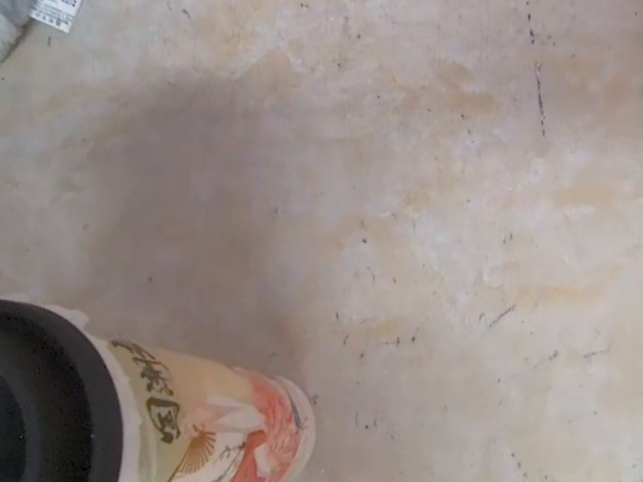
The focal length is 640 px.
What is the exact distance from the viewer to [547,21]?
36.8 cm

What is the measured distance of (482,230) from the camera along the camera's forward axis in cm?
35.5

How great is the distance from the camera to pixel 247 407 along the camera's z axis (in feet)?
0.996

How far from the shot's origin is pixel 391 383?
35.8 cm

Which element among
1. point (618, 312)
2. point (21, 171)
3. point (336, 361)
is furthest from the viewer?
point (21, 171)

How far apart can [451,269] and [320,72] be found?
145mm

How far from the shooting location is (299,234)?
0.401 meters

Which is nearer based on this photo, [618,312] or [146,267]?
[618,312]

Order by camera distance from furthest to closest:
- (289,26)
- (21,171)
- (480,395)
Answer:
(21,171) → (289,26) → (480,395)

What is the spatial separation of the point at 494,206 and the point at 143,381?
20.4 centimetres

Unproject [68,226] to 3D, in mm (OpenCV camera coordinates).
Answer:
(-151, -6, 467)

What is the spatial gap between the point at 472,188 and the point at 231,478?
19.0 centimetres

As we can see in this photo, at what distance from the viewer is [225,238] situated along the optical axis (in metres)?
0.420

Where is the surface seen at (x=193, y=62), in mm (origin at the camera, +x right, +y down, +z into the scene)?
(-74, -105, 458)

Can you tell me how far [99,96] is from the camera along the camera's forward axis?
1.579 ft

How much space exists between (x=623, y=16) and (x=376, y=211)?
0.178 meters

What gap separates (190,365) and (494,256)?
0.165 metres

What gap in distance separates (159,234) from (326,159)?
0.114m

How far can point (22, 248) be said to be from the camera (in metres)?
0.477

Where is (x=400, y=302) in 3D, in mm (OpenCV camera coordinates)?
(47, 33, 366)

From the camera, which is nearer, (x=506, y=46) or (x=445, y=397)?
(x=445, y=397)

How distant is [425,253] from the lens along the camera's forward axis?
36.6 cm

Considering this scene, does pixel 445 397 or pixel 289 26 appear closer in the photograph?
pixel 445 397
